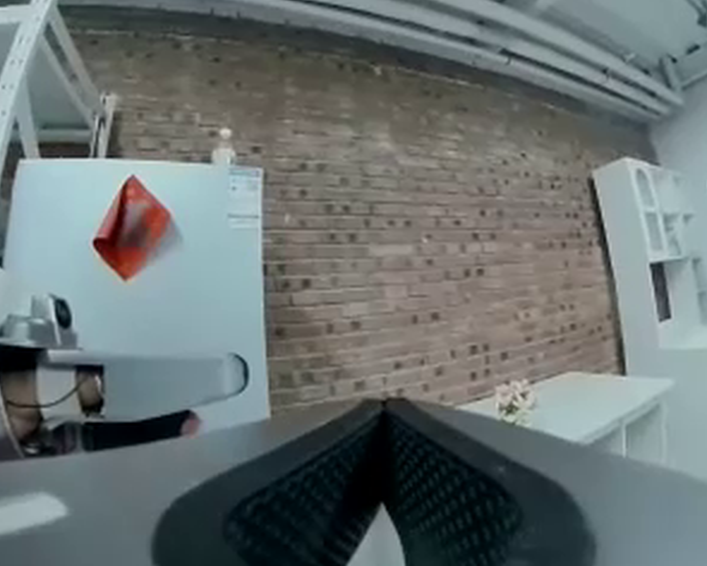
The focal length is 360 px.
| pixel (x=219, y=250) → the desk seen at (x=593, y=396) length | 1.4 m. |
| pixel (x=590, y=137) → pixel (x=490, y=51) length | 1.1 m. |
| pixel (x=125, y=145) → pixel (x=387, y=20) length | 1.2 m. |
| pixel (x=377, y=15) → pixel (x=461, y=75) length | 0.6 m. |
| pixel (x=590, y=137) vs the desk seen at (x=593, y=396) nearer | The desk seen at (x=593, y=396). |
| lens-to-pixel (x=461, y=75) distance | 1.7 m. |
| depth of pixel (x=219, y=250) | 0.7 m. |
| deeper object, pixel (x=490, y=51) vs pixel (x=377, y=15) | Pixel (x=490, y=51). |
